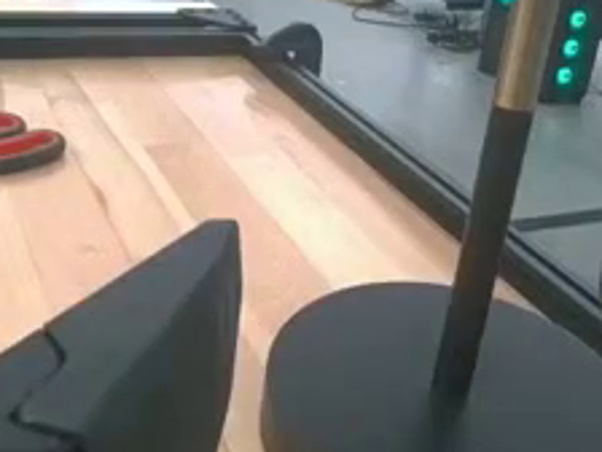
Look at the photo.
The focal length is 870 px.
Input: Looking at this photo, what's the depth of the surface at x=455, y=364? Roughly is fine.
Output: 37cm.
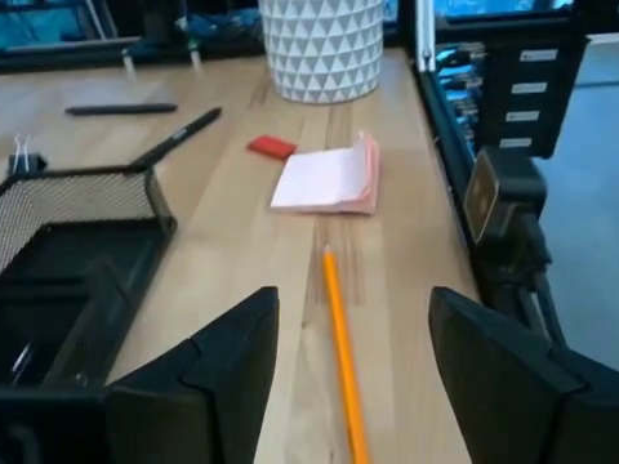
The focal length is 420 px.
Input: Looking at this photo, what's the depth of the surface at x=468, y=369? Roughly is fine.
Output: 8cm.
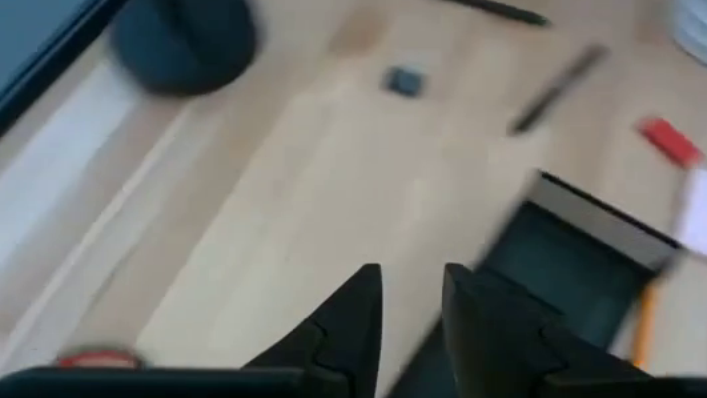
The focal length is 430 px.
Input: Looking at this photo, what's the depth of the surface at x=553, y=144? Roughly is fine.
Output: 38cm.
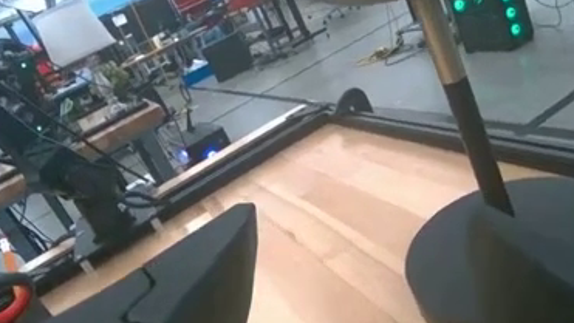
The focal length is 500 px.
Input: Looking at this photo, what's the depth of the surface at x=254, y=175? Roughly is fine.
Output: 79cm.
